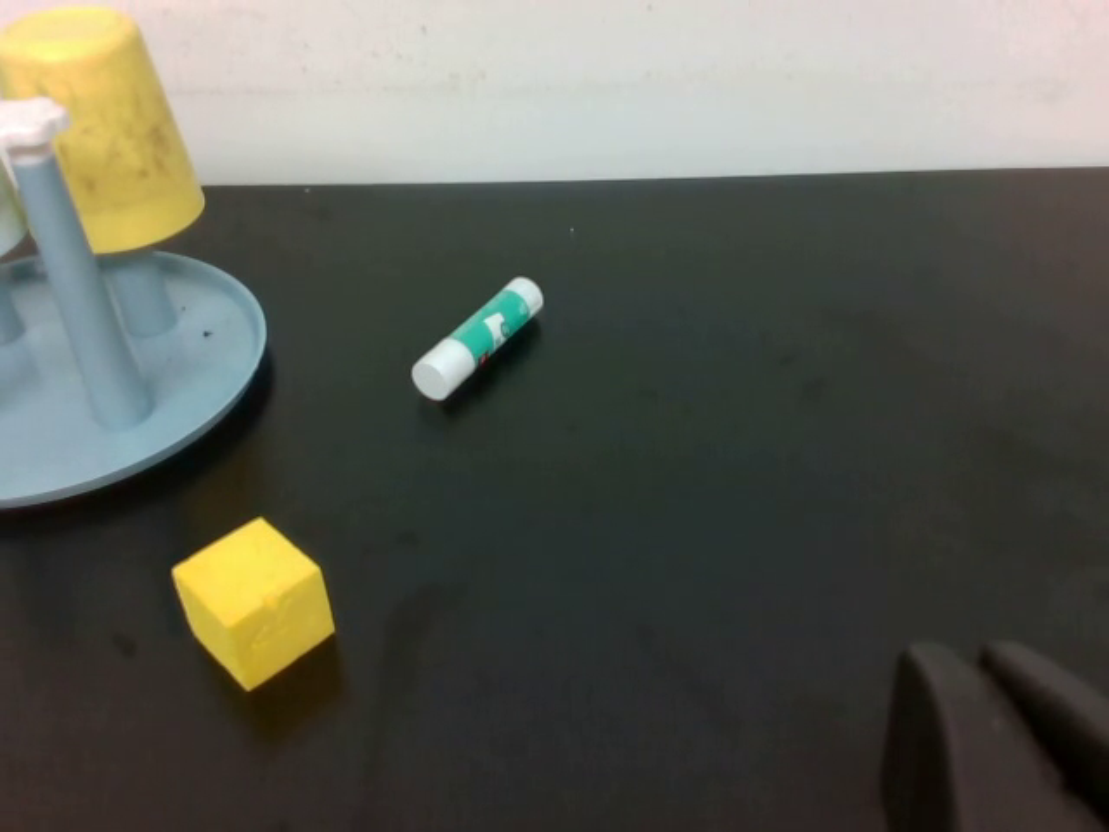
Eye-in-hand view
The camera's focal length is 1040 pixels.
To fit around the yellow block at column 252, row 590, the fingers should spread 4.7 cm.
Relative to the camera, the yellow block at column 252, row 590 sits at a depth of 33.1 cm.
